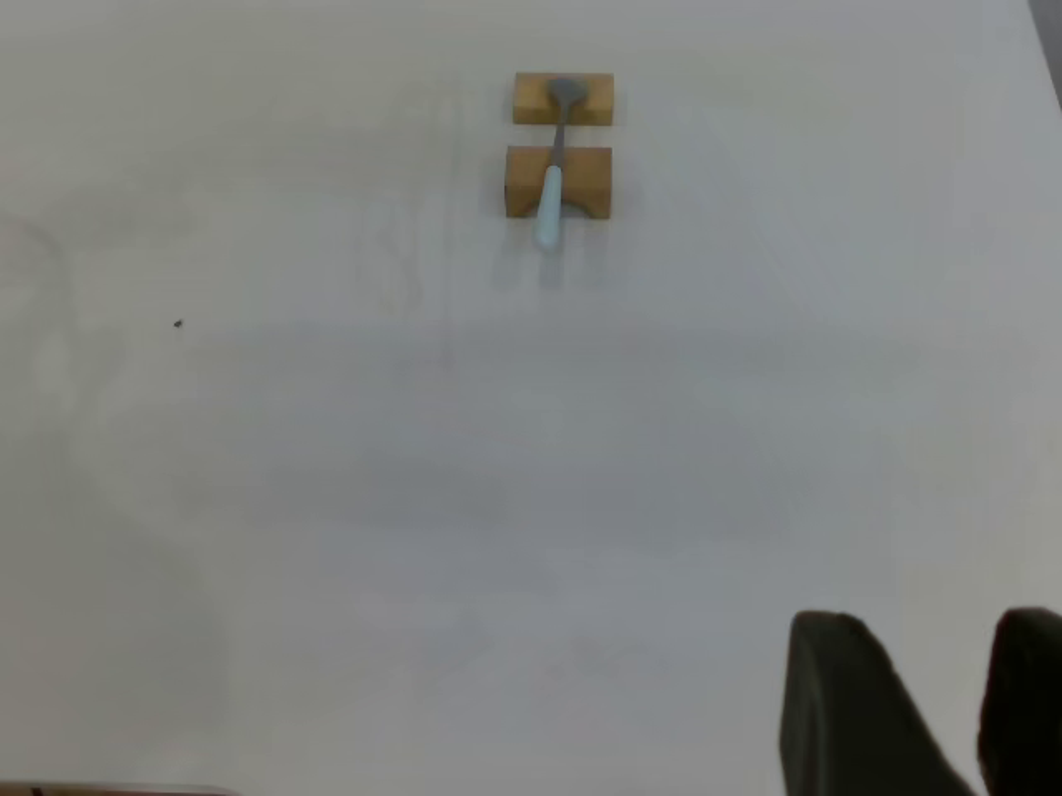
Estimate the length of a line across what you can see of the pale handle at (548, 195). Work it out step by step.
Physical span ≈ 4.7 cm
Endpoints: (545, 249), (551, 166)
Span in the image = √((551 - 545)² + (249 - 166)²) = 83 px
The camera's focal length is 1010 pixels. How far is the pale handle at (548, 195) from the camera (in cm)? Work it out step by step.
Distance = focal length × physical span / span in the image = 1010 × 4.7 / 83 = 57.2 cm
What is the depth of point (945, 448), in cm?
51.4
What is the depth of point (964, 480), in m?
0.505
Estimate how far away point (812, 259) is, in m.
0.574
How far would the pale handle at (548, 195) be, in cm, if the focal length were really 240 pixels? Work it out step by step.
Distance = focal length × physical span / span in the image = 240 × 4.7 / 83 = 13.6 cm
